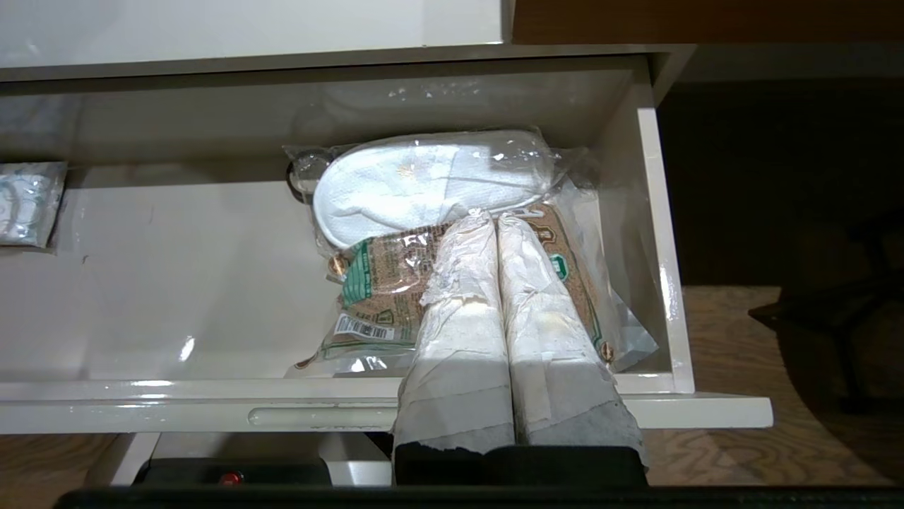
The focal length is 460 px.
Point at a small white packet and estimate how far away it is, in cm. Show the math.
Pixel: (24, 201)
Edges: (33, 162), (33, 247)
Apparent size = 247 - 162 = 85 px
Real size ~ 10.5 cm
Depth = focal length * real size / apparent size = 460 * 10.5 / 85 = 56.8 cm
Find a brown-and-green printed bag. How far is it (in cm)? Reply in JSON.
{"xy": [381, 283], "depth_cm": 46.0}
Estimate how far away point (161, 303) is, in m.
0.537
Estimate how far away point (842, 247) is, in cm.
89.9
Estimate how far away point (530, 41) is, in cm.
35.4
